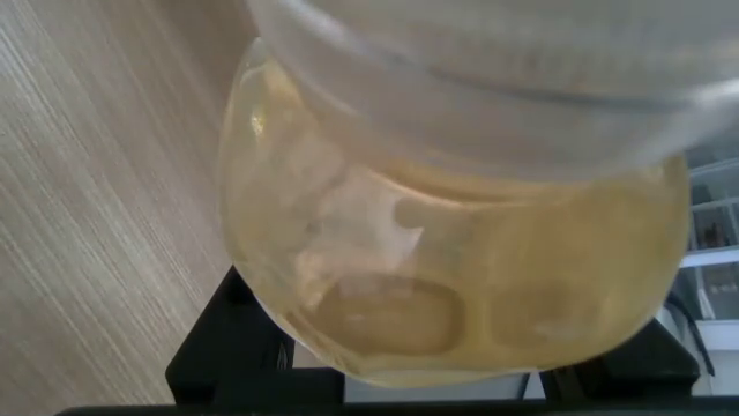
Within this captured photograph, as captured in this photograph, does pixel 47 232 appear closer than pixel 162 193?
Yes

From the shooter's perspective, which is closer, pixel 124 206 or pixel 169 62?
pixel 124 206

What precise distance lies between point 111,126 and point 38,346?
0.179 m

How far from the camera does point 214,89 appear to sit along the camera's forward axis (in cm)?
40.7

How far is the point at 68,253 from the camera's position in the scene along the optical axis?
0.929ft

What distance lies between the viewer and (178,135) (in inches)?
14.41

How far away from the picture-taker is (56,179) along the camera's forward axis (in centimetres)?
28.9

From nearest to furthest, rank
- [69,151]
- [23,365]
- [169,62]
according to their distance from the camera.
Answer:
[23,365] → [69,151] → [169,62]

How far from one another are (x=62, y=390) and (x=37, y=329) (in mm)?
46

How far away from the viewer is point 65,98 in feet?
1.006

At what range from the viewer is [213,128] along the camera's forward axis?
0.393m

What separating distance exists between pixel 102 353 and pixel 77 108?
199 millimetres

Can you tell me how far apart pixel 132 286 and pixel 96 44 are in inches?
8.55

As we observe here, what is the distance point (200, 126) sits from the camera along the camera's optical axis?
0.384 metres

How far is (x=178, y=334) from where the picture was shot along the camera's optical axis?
12.62 inches

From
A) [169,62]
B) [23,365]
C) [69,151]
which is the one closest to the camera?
[23,365]

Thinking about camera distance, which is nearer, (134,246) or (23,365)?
(23,365)

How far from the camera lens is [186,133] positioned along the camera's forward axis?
1.222 ft

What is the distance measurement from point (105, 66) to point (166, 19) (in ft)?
0.299

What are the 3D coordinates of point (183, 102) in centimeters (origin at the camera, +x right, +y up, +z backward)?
(-18.6, 10.5, -37.8)

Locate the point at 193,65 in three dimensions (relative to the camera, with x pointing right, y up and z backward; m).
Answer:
(-0.184, 0.149, -0.396)

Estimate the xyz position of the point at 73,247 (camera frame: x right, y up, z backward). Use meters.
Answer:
(-0.225, -0.032, -0.286)
